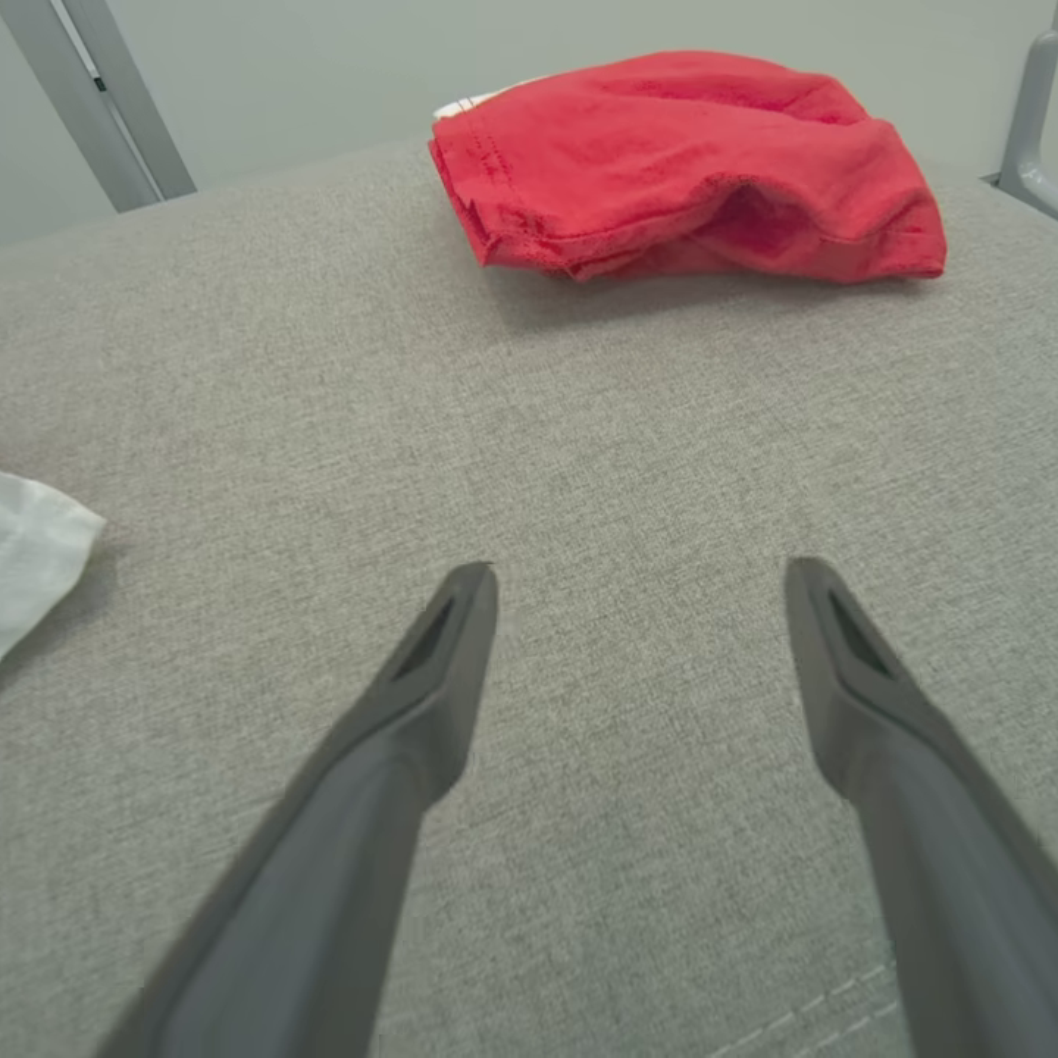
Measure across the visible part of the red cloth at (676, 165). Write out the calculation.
True size ≈ 16.1 cm
Endpoints: (436, 163), (917, 168)
Size in the image = √((917 − 436)² + (168 − 163)²) = 481 px
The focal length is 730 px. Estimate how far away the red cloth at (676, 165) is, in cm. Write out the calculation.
Depth = focal length × true size / size in the image = 730 × 16.1 / 481 = 24.4 cm
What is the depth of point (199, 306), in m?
0.274
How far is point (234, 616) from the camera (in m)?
0.178
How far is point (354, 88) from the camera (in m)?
0.657
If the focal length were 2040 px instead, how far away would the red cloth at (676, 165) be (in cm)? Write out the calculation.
Depth = focal length × true size / size in the image = 2040 × 16.1 / 481 = 68.3 cm
